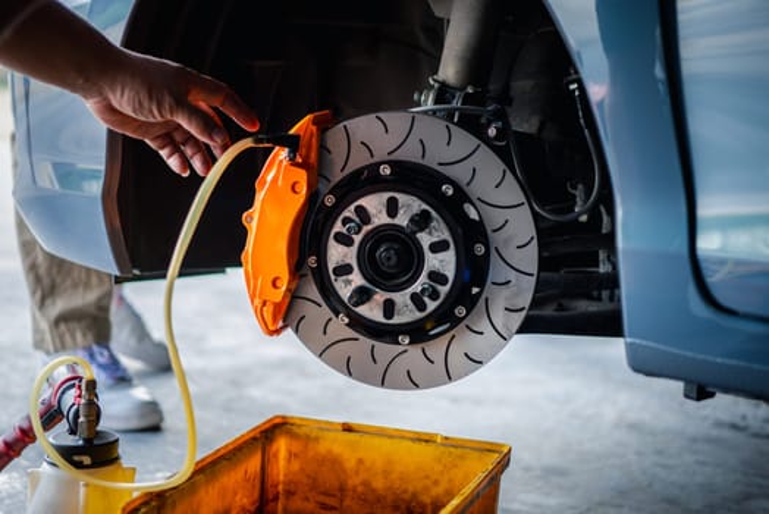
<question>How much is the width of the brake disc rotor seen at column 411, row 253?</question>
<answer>0.36 m.</answer>
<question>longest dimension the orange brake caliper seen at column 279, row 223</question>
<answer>0.29 m.</answer>
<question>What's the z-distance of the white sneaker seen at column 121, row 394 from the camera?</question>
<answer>2.75 m.</answer>
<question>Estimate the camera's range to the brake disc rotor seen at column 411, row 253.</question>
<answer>1.86 m.</answer>
